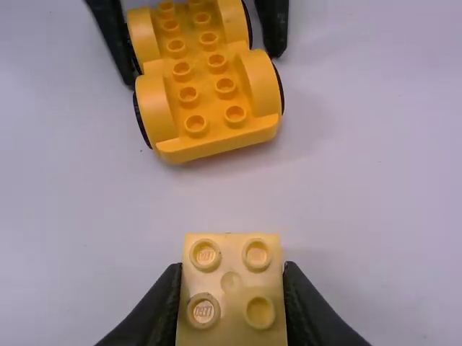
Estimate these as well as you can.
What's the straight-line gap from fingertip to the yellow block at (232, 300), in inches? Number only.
0.4
